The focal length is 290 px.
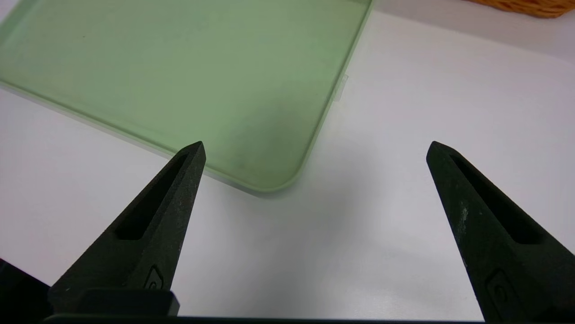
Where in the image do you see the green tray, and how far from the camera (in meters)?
(179, 67), 0.303 meters

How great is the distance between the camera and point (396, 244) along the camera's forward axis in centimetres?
23.7

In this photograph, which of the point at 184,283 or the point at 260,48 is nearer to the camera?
the point at 184,283

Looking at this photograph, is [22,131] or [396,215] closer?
[396,215]

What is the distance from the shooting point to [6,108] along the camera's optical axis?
307mm

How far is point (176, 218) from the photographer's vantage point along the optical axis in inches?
3.52

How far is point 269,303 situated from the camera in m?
0.232

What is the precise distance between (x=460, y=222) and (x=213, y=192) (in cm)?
20.9

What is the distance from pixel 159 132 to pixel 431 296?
278mm

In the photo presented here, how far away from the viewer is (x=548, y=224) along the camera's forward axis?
0.232m

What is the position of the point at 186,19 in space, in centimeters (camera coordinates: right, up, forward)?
(-11.5, 16.0, 32.1)

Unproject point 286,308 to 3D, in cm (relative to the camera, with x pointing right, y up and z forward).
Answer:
(-0.3, -11.5, 22.9)

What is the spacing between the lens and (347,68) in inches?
11.34

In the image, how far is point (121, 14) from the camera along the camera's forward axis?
0.330m

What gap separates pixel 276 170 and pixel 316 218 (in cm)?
5.6

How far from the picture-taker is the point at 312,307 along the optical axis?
0.228 meters

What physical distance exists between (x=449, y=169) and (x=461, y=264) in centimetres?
16.9

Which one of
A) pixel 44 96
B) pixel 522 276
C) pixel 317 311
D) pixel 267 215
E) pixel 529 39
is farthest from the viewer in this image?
pixel 44 96
